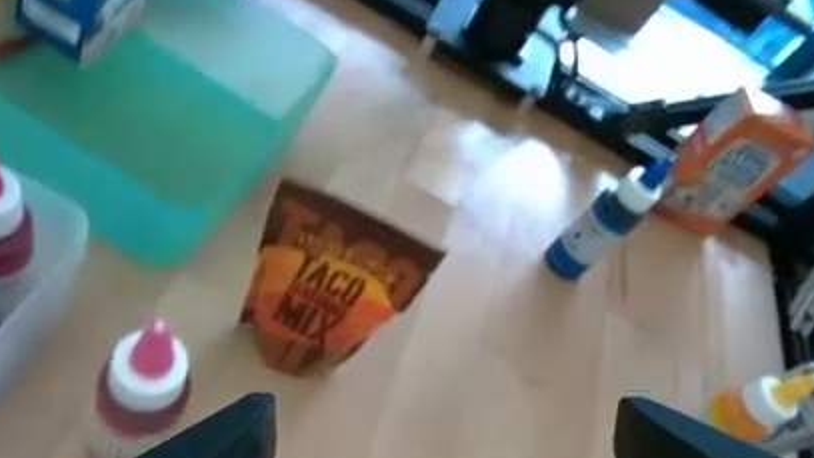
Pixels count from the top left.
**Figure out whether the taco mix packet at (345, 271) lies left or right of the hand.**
left

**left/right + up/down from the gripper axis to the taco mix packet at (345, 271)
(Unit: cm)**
left 2.9 cm, down 3.2 cm

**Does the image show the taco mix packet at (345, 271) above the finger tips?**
yes

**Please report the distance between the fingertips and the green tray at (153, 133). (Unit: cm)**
37.2 cm

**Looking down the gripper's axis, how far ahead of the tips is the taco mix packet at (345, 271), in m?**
0.197 m

